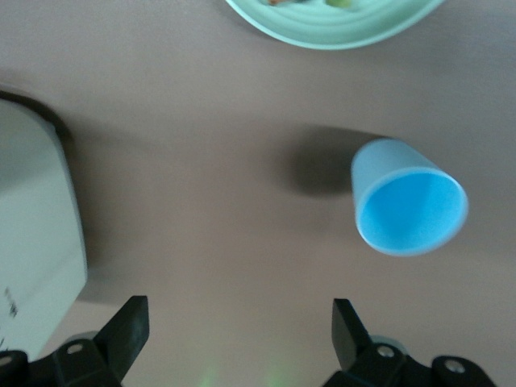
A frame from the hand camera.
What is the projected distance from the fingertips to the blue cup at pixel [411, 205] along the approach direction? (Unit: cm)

Around 12 centimetres to go.

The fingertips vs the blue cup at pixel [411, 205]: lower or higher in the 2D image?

In the 2D image, the fingertips appear lower than the blue cup at pixel [411, 205].

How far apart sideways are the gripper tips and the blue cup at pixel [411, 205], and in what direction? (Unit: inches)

6 inches right, roughly.

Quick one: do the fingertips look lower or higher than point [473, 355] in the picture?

In the picture, the fingertips appear higher than point [473, 355].

